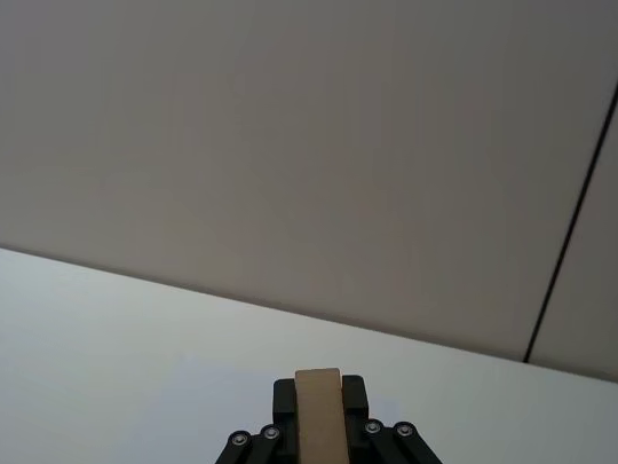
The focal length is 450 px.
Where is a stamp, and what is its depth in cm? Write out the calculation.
Pixel: (319, 422)
Edge pixels: (298, 428), (345, 425)
Size in the image = sqrt((345 - 298)**2 + (428 - 425)**2) = 47 px
True size ~ 1.6 cm
Distance from the camera = focal length * true size / size in the image = 450 * 1.6 / 47 = 15.3 cm
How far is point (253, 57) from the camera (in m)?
0.37
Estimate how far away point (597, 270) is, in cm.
36.8
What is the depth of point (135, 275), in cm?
55.0
